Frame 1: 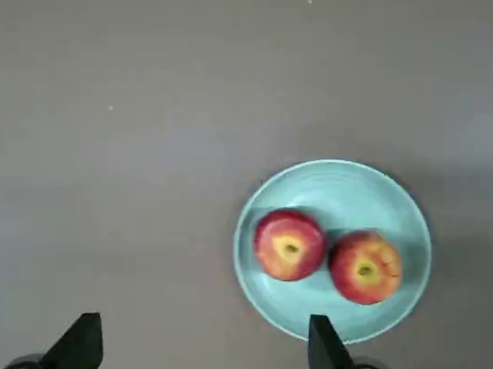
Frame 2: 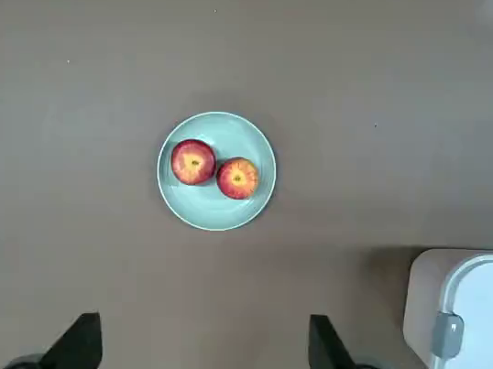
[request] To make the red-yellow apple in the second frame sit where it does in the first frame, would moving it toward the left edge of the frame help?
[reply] No
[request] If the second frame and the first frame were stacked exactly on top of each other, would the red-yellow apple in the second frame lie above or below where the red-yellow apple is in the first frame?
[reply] Above
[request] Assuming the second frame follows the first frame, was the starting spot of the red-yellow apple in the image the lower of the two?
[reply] Yes
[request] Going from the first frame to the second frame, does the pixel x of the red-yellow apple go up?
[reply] No
